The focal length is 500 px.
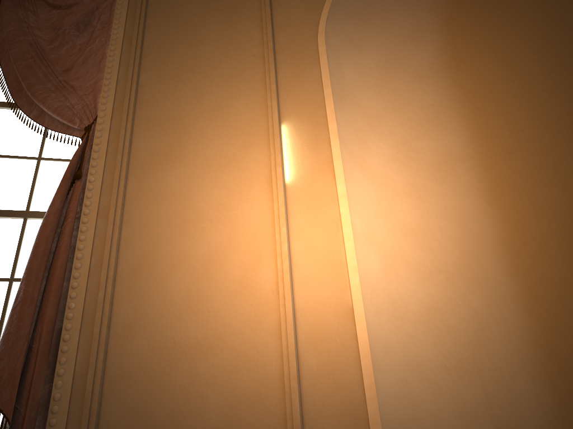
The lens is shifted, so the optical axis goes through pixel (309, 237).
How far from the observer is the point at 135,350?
5.28ft

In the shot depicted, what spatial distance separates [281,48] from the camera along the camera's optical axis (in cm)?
205

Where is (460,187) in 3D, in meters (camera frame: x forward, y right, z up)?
(1.87, 0.57, 0.19)

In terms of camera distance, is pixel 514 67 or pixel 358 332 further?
pixel 514 67

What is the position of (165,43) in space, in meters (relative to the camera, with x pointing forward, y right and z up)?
(2.33, -0.68, 0.91)

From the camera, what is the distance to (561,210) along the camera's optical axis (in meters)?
1.66

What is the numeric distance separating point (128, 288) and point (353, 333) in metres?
0.83

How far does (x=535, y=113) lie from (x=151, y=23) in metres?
1.82

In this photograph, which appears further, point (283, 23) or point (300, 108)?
point (283, 23)

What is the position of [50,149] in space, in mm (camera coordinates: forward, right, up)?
(2348, -1227, 417)

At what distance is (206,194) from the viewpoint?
1.83 m

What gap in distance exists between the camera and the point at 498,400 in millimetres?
1493

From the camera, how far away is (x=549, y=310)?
62.0 inches

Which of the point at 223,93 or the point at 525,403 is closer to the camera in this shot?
the point at 525,403

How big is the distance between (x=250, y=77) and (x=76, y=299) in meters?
1.09

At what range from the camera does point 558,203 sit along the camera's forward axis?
1675 mm

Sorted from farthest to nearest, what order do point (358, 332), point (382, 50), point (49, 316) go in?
point (382, 50) > point (49, 316) > point (358, 332)

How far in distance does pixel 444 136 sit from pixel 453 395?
3.36 feet

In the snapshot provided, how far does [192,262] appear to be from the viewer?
1.71 metres

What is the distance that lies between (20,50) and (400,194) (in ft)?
6.53

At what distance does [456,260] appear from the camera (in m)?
1.73

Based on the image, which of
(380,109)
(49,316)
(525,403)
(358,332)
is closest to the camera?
(358,332)

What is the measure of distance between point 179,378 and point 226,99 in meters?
1.13
